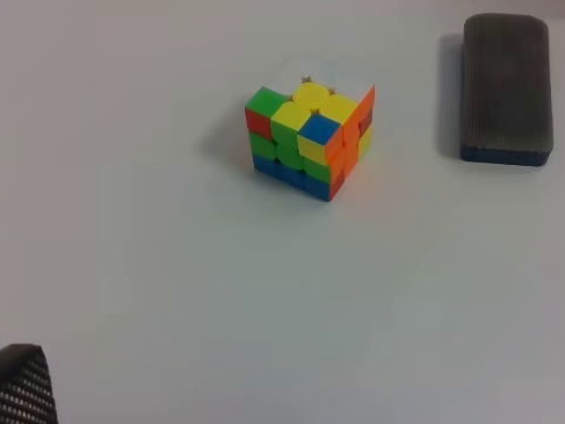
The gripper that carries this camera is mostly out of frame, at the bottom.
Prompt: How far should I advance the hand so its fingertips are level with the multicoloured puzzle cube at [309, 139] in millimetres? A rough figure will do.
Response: Moving straight along its axis, the tool tip reaches the level of the multicoloured puzzle cube at [309, 139] after 162 millimeters.

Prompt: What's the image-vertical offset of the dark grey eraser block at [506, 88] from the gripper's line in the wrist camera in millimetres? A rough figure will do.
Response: In tool coordinates, the vertical delta from the gripper's pointing axis to the dark grey eraser block at [506, 88] is 10 millimeters up.

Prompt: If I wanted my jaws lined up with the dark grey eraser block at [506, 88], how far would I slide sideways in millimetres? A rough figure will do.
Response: The TCP must translate sideways to align with the dark grey eraser block at [506, 88], by 82 millimeters to the right.

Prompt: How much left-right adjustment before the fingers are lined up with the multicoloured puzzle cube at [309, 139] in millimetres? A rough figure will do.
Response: Laterally, the multicoloured puzzle cube at [309, 139] lies away from the gripper tips by 7 millimeters to the left.

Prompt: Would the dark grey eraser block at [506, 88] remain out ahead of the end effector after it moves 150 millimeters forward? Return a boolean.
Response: True

